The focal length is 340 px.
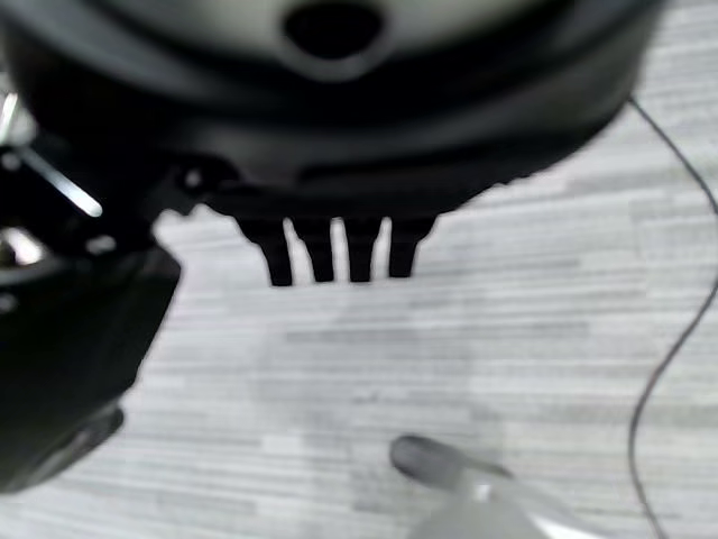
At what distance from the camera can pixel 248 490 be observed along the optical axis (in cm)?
64.7

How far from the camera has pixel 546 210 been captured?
1.951 feet

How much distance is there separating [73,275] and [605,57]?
0.091m

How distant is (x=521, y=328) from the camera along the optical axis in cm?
56.9

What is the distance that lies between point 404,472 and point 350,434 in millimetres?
112

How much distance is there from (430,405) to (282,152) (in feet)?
1.967

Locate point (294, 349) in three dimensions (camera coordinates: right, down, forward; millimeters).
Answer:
(-123, 136, 674)

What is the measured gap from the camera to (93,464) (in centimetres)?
75.9

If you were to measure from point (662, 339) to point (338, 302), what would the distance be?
529 mm

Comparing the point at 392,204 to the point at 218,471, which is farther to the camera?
the point at 218,471

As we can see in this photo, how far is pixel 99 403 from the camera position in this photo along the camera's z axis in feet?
0.281

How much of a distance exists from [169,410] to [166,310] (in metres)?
0.777

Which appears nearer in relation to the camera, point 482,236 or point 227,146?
point 227,146

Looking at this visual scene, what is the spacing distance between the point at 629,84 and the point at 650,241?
2.161ft

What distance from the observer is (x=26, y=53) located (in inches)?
1.67

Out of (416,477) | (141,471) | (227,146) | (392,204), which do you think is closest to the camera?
(227,146)

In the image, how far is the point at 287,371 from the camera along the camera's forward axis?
0.669 meters

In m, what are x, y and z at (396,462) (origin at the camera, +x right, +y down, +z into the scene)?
(0.067, 0.300, 0.565)

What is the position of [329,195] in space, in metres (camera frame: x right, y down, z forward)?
(-0.006, -0.018, 0.073)

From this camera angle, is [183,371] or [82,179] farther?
[183,371]

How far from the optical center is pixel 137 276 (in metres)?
0.072

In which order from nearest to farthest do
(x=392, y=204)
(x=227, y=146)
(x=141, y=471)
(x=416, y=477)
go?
(x=227, y=146) → (x=392, y=204) → (x=416, y=477) → (x=141, y=471)

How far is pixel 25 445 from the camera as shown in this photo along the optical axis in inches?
3.01
